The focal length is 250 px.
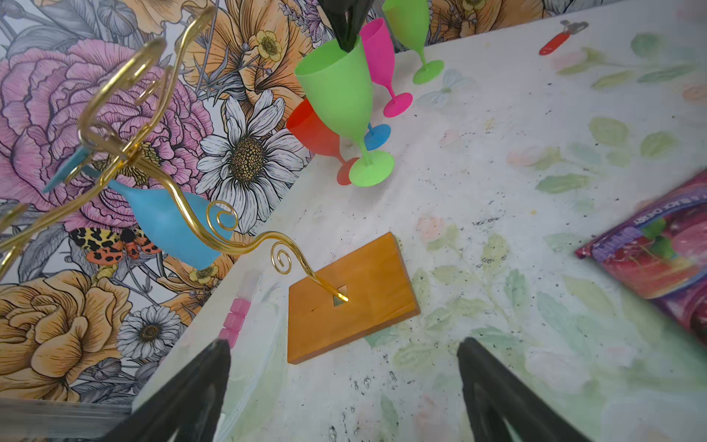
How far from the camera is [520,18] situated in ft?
1.844

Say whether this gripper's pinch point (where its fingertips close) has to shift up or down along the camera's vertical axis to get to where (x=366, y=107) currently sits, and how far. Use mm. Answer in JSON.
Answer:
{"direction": "up", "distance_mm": 174}

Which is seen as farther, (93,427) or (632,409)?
(93,427)

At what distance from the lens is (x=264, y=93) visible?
2.004 ft

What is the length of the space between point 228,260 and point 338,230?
352 mm

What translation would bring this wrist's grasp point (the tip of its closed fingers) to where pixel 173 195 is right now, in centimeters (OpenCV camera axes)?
(-15.1, -6.5, 12.2)

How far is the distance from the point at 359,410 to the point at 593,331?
0.255 metres

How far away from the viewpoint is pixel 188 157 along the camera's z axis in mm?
551

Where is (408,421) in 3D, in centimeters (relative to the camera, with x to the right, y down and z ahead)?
(6.8, 21.1, 27.0)

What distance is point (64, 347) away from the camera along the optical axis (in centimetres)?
50.8

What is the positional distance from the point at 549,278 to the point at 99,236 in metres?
0.747

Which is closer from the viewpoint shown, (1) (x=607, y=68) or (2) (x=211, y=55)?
(1) (x=607, y=68)

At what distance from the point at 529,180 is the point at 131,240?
73.6cm

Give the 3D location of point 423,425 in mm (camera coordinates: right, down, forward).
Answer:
(81, 208, 261)

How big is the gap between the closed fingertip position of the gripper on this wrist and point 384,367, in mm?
258

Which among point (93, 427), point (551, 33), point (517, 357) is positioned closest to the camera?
point (517, 357)

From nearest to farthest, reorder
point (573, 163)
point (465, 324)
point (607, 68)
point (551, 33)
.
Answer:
point (465, 324)
point (573, 163)
point (607, 68)
point (551, 33)

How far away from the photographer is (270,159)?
0.658m

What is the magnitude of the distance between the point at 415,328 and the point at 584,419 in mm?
157

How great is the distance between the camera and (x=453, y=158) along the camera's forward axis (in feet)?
1.391

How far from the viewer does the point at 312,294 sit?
418mm

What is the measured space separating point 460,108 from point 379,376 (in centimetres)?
45.2

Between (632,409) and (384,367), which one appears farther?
(384,367)

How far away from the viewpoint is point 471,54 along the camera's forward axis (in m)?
0.544

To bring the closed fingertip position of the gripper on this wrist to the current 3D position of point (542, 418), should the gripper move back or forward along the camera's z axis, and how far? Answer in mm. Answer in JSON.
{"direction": "back", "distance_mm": 32}

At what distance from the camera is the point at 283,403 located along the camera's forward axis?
366 millimetres

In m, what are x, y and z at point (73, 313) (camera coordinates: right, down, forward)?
(-0.553, 0.189, 0.503)
